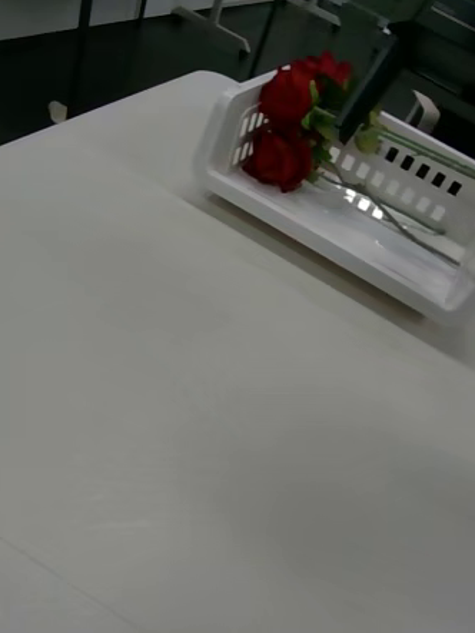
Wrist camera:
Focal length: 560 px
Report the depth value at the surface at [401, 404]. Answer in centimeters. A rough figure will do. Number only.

53

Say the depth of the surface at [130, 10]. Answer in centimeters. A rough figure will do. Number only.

328

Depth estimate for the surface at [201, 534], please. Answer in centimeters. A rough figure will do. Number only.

37

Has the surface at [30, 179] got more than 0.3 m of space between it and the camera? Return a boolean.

true

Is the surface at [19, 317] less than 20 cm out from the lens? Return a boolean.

false

